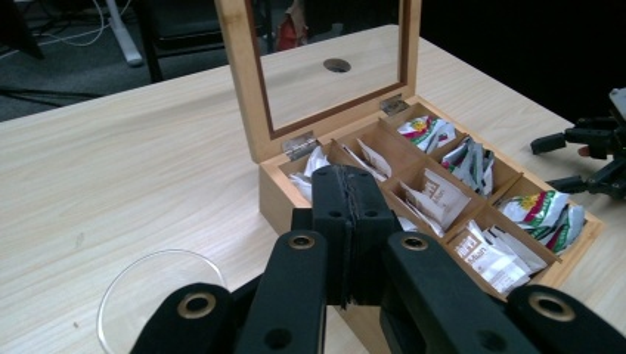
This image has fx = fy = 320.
Measured in 3D, the distance from point (86,126) to point (177,158) is 13 cm.
The range from the camera to point (24,154) is 37 cm.
Of point (200,96) and point (86,126), the more remote from the camera is point (200,96).
In this image, the depth of point (177,158) is roughly 39 cm.
Behind point (179,220), at a greater camera distance, sits point (448,87), by 23 cm.
Point (276,205) sits 30 cm from the camera.
